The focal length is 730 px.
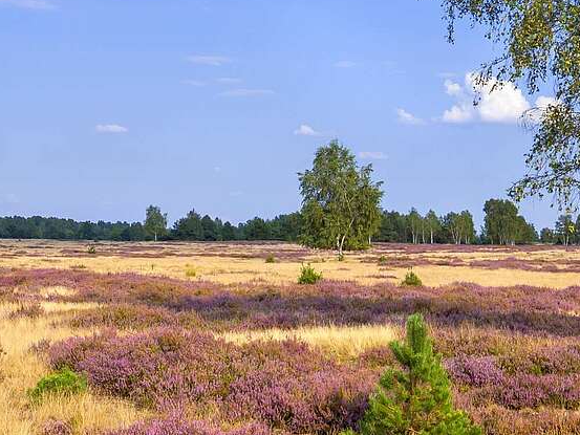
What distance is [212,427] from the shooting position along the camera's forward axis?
6.91 m

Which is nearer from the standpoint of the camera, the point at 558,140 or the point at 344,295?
the point at 558,140

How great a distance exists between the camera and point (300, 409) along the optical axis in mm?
7593

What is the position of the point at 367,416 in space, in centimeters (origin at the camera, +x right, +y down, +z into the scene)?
(72, 179, 652)

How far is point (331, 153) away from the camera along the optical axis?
64166 millimetres

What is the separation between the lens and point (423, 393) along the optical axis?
6.33 meters

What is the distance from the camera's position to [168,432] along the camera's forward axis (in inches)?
265

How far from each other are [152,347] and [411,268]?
35372mm

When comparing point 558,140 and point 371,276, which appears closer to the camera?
point 558,140

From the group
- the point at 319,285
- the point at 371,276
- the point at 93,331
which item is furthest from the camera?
the point at 371,276

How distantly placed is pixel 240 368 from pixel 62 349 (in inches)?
138

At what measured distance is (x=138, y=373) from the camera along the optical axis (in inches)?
393

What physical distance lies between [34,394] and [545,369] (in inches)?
252

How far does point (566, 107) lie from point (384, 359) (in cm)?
509

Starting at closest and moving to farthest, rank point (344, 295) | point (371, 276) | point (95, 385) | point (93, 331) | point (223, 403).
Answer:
point (223, 403), point (95, 385), point (93, 331), point (344, 295), point (371, 276)

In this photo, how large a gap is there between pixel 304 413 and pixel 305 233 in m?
56.9

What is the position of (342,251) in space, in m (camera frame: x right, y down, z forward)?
(4.96, 3.02, 65.65)

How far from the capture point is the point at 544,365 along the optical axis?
382 inches

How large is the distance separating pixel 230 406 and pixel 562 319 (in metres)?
10.6

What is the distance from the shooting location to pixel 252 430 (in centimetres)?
706

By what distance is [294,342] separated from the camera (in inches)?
472

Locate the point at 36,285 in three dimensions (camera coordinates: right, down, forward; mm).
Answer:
(-8497, 2368, 27008)

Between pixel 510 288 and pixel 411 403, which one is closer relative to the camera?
pixel 411 403
